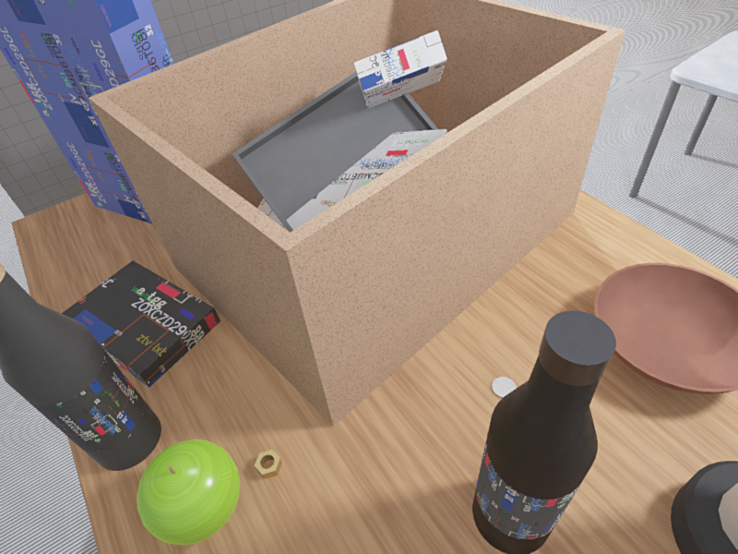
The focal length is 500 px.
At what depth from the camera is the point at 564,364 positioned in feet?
0.71

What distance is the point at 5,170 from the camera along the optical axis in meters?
0.82

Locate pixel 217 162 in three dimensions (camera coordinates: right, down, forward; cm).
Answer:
(-17.3, -13.1, 56.5)

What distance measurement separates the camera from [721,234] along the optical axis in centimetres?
164.3

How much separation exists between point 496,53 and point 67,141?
1.746 ft

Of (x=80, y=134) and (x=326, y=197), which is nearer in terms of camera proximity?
(x=326, y=197)

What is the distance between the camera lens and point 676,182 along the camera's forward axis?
1843 mm

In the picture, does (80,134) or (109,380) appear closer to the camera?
(109,380)

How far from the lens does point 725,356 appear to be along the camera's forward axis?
1.508 feet

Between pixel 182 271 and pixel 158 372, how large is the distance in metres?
0.14

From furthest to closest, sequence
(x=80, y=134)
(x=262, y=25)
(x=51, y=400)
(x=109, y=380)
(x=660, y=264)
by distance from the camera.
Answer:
(x=262, y=25) → (x=80, y=134) → (x=660, y=264) → (x=109, y=380) → (x=51, y=400)

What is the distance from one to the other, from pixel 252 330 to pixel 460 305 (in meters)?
0.21

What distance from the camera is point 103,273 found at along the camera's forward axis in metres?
0.61

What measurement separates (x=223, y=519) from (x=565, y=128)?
0.45m

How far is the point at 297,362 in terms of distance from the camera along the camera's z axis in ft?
1.37

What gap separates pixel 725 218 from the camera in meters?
1.69

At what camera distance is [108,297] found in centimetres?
54.9

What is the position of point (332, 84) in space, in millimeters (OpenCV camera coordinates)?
(-46, -242, 626)

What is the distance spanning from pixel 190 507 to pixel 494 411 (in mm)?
224

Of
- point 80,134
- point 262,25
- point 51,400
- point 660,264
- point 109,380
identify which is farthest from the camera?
point 262,25

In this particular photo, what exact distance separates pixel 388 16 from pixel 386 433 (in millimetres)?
509

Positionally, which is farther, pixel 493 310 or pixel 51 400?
pixel 493 310

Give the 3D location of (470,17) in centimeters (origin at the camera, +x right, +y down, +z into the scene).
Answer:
(11.6, -29.5, 56.5)
